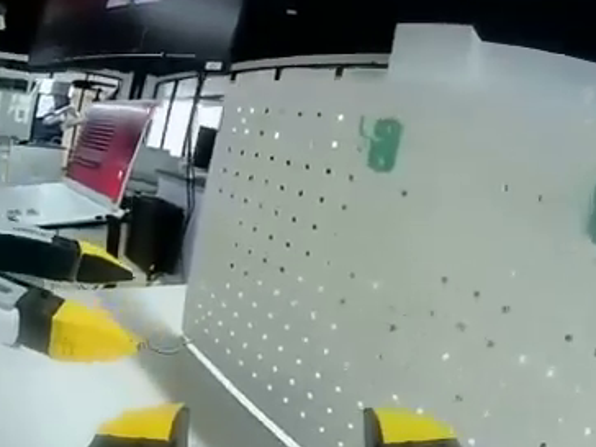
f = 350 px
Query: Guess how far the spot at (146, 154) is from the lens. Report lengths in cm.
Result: 375.1 centimetres
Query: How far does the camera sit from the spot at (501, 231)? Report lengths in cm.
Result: 20.7 centimetres
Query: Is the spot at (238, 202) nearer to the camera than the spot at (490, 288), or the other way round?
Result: the spot at (490, 288)
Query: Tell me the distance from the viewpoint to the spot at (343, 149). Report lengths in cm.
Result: 29.9 centimetres
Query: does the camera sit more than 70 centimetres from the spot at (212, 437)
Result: no
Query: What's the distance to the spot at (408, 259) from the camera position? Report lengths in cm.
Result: 25.4 centimetres
